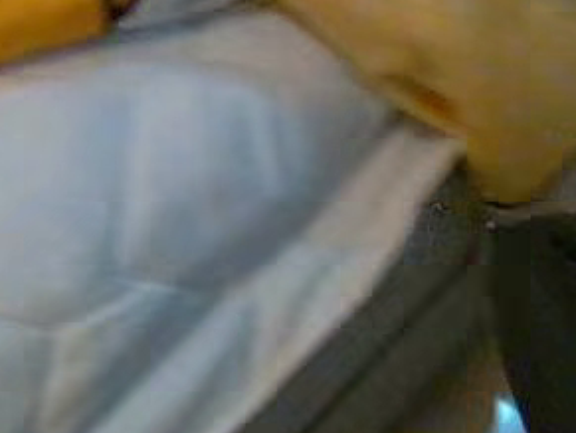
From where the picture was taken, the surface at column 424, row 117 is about 0.404 m away.
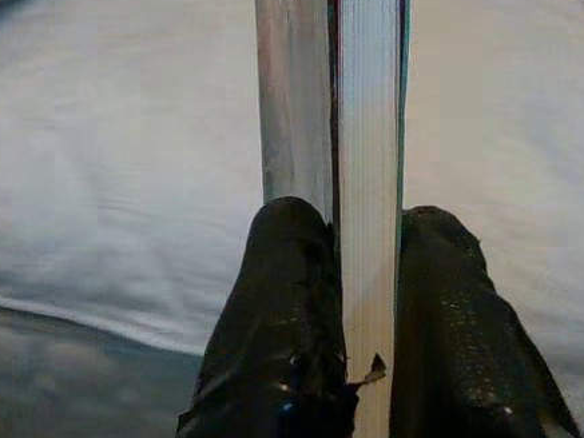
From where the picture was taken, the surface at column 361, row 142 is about 0.073 m away.
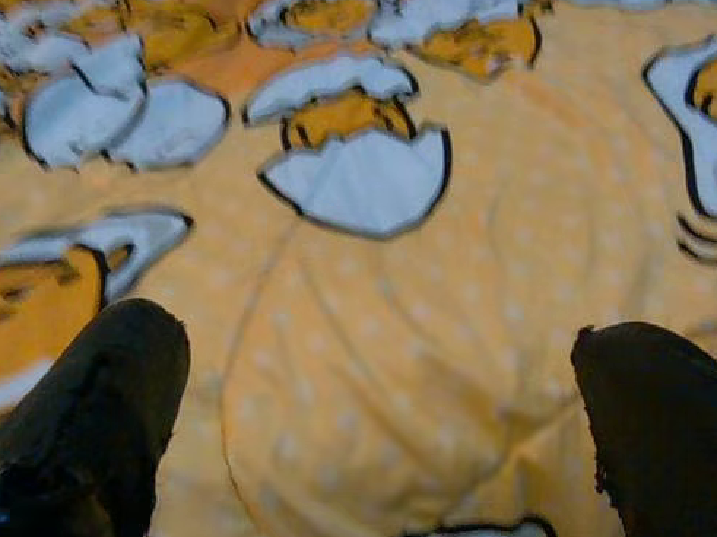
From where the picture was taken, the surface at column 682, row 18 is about 0.530 m away.
